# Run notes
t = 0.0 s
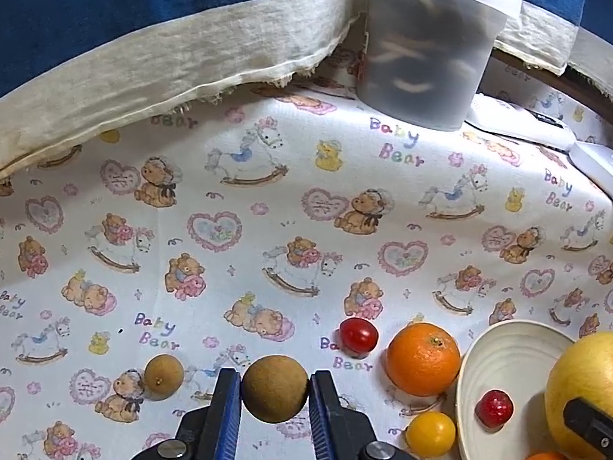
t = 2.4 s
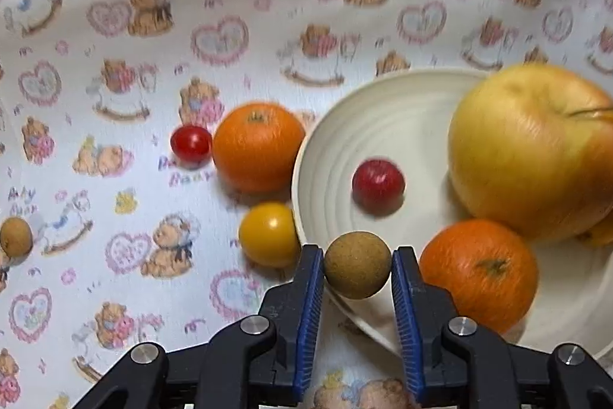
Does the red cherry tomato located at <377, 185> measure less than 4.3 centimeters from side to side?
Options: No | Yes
Yes
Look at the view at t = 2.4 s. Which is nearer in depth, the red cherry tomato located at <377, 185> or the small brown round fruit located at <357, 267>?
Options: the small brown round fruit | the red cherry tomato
the small brown round fruit
